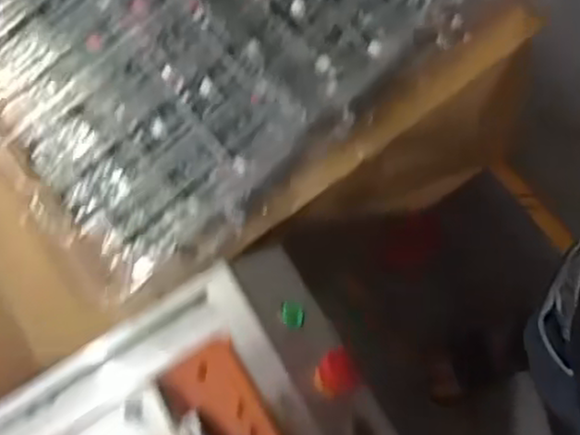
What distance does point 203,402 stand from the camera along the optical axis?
43.9 centimetres

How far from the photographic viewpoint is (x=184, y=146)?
523mm

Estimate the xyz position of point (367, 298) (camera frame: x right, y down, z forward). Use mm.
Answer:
(156, 154, 1463)

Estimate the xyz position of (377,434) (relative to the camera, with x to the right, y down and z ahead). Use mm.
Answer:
(61, 145, 519)

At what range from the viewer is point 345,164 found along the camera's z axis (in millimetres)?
603

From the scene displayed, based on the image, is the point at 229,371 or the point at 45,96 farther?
the point at 45,96

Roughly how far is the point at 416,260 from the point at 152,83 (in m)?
1.079

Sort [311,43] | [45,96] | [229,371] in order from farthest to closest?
[45,96] → [311,43] → [229,371]

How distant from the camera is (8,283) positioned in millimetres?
671

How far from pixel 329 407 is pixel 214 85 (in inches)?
9.40

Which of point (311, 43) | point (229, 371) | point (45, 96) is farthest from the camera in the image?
point (45, 96)

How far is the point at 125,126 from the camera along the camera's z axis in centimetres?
53.8

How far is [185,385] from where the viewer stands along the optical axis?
442 millimetres

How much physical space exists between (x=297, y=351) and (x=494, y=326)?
1014 mm

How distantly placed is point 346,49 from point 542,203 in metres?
1.037

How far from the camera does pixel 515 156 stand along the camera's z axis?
1460mm

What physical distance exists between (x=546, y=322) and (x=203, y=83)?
13.55 inches

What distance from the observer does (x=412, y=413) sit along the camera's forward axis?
1.350 meters

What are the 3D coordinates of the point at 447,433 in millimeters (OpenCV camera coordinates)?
(289, 383, 1368)

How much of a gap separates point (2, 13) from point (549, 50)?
1234mm

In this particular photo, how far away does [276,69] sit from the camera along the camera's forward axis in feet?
1.631

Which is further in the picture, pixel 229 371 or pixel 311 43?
pixel 311 43
